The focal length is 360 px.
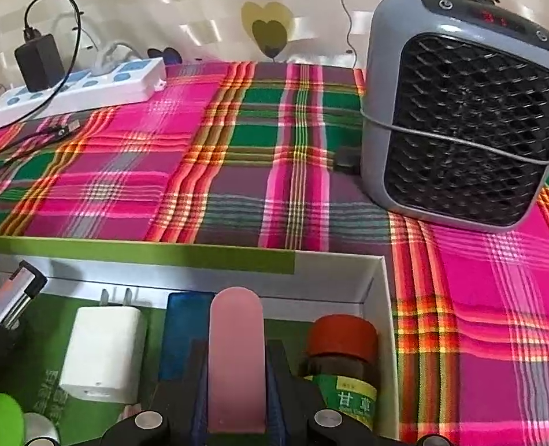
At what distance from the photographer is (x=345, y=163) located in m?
0.245

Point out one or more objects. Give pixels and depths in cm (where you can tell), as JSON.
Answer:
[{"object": "red-capped brown bottle", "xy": [342, 360], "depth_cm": 11.6}, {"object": "grey fan heater", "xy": [464, 106], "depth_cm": 14.8}, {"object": "white charger", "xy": [106, 351], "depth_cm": 12.6}, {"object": "blue block", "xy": [185, 337]}]

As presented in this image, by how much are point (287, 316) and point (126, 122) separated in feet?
0.804

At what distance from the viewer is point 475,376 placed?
5.38 inches

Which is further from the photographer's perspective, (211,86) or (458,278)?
(211,86)

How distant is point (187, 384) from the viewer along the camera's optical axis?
3.41 inches

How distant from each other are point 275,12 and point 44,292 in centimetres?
36.4

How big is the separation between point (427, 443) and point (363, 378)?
1.87 inches

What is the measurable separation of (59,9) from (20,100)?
5.46 inches

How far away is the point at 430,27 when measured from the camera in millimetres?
130

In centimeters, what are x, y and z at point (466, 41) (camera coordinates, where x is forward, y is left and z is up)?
(12.8, -8.8, 8.3)

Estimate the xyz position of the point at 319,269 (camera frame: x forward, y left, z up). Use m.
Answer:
(0.150, -0.019, -0.020)

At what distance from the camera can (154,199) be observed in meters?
0.223

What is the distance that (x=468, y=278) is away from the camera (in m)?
0.176

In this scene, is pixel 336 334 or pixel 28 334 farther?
pixel 28 334

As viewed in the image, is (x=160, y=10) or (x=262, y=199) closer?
(x=262, y=199)

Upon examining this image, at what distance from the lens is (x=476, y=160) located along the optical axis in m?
0.162

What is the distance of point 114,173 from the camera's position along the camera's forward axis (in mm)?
244
